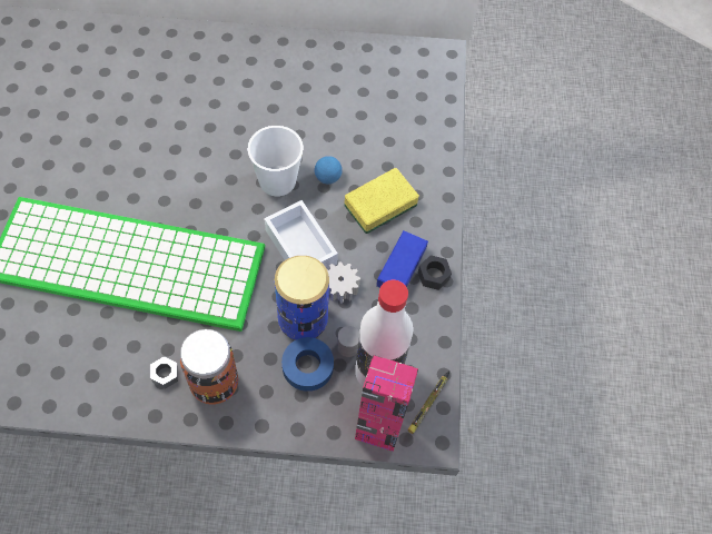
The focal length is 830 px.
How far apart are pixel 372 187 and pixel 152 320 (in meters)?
0.353

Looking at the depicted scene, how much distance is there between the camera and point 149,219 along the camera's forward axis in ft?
3.810

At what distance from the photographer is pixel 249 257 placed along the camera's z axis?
112.5cm

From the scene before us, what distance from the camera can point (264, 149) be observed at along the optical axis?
1.171 metres

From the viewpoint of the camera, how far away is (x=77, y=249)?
1118 mm

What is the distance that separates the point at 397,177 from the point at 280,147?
0.171 m

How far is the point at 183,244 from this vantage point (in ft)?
3.707

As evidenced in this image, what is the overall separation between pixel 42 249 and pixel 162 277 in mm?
173

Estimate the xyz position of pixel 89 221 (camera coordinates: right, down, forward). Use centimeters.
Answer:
(-36.9, -6.2, 113.6)

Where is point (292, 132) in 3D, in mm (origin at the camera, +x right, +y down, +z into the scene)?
(-88, -185, 1144)

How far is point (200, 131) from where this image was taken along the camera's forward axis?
123.5 cm

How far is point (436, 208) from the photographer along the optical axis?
1191 mm

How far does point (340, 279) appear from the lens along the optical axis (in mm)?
1119

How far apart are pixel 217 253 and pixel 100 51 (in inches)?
16.75

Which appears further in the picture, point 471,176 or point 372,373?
point 471,176

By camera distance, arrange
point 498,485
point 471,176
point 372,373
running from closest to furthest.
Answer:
point 372,373
point 498,485
point 471,176

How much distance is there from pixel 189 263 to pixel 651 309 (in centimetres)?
115.7

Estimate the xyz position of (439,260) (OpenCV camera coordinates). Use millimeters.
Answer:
(113, -8, 1128)

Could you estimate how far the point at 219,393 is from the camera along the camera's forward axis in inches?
39.63

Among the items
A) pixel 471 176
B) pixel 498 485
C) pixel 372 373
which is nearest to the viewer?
pixel 372 373

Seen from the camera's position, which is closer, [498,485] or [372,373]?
[372,373]

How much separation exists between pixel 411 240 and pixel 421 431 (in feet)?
0.850
